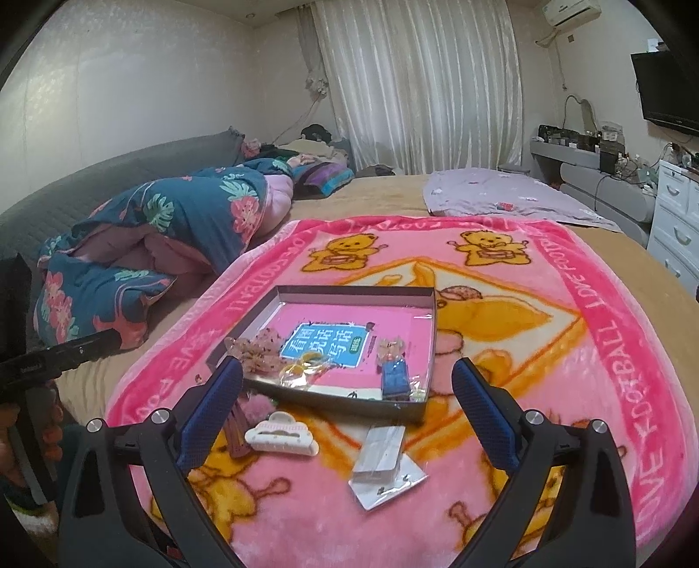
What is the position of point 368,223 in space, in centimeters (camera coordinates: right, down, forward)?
(6.9, -19.6, 80.4)

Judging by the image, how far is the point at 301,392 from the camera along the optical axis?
0.909ft

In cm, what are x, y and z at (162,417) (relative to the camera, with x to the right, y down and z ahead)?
(-5.9, 4.2, 6.4)

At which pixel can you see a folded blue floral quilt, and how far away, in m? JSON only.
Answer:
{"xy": [175, 227], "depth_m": 0.541}

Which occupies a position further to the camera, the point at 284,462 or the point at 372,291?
the point at 372,291

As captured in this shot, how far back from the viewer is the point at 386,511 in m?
0.17

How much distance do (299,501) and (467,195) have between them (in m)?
1.13

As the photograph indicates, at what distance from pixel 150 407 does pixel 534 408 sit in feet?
1.78

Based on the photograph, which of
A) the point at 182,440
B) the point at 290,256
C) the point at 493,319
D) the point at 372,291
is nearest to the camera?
the point at 182,440

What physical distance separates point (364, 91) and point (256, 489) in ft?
9.74

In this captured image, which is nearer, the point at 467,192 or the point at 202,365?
the point at 202,365

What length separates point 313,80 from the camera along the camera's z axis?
2.20 meters

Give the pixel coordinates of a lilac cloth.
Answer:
(503, 192)

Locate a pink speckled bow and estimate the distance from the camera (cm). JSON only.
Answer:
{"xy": [258, 350], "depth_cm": 37.0}

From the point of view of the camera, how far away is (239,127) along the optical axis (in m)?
2.06

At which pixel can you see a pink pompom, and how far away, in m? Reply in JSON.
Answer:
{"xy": [258, 404], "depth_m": 0.282}

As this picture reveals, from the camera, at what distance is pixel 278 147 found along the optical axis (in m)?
2.12

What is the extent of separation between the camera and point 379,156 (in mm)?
2558

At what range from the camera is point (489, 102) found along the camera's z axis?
192.3 cm

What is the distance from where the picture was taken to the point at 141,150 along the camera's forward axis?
3.774 feet

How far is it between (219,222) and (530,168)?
9.917ft

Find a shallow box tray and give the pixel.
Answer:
[430, 332]

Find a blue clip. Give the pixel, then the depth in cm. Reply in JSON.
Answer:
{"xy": [396, 376], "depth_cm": 28.8}
